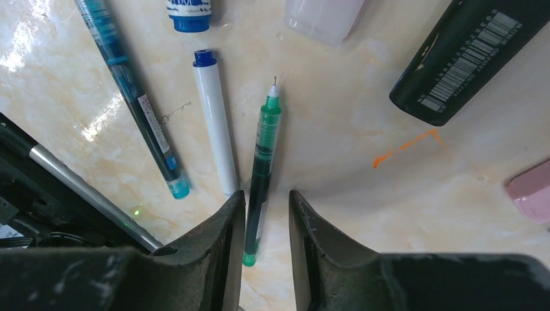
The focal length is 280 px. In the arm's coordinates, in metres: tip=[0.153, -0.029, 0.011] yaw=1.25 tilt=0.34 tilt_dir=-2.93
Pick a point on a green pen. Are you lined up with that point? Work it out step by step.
Green pen: at (270, 111)
Where the gripper would land: (267, 196)
Offset right in the image ≈ 0.002 m
Offset up in the image ≈ 0.050 m
Image right, in the arm's axes = (cos(yaw), sin(yaw)) = (cos(1.25), sin(1.25)) = (0.315, 0.949)
Image up, in the arm's axes = (-sin(yaw), cos(yaw)) = (-0.949, 0.315)
Move = offset right × image right + offset up × image up = 0.002 × (0.315, 0.949) + 0.050 × (-0.949, 0.315) = (-0.047, 0.018) m
Target = tip + move = (0.153, -0.029) + (-0.047, 0.018) = (0.106, -0.011) m
Distance to move = √((-0.047)² + 0.018²) = 0.050 m
Lined up (within 0.02 m)? 0.050 ≥ 0.02, so no
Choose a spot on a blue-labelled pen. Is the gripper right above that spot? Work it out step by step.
Blue-labelled pen: at (167, 164)
Where the gripper would land: (267, 196)
Offset right in the image ≈ -0.052 m
Offset up in the image ≈ 0.015 m
Image right, in the arm's axes = (cos(yaw), sin(yaw)) = (cos(1.25), sin(1.25)) = (0.315, 0.949)
Image up, in the arm's axes = (-sin(yaw), cos(yaw)) = (-0.949, 0.315)
Move = offset right × image right + offset up × image up = -0.052 × (0.315, 0.949) + 0.015 × (-0.949, 0.315) = (-0.031, -0.045) m
Target = tip + move = (0.153, -0.029) + (-0.031, -0.045) = (0.122, -0.074) m
Distance to move = √((-0.031)² + (-0.045)²) = 0.055 m
Lined up (within 0.02 m)? 0.055 ≥ 0.02, so no
